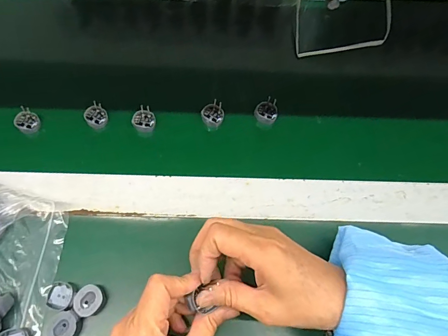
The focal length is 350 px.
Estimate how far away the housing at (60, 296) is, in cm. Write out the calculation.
Edges: (59, 281), (59, 310)
True size ≈ 2.8 cm
Size in the image = 310 - 281 = 29 px
Depth = focal length * true size / size in the image = 350 * 2.8 / 29 = 33.8 cm
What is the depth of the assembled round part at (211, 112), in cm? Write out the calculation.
Edges: (203, 123), (223, 109)
True size ≈ 3.2 cm
Size in the image = sqrt((223 - 203)^2 + (123 - 109)^2) = 24 px
Depth = focal length * true size / size in the image = 350 * 3.2 / 24 = 46.7 cm
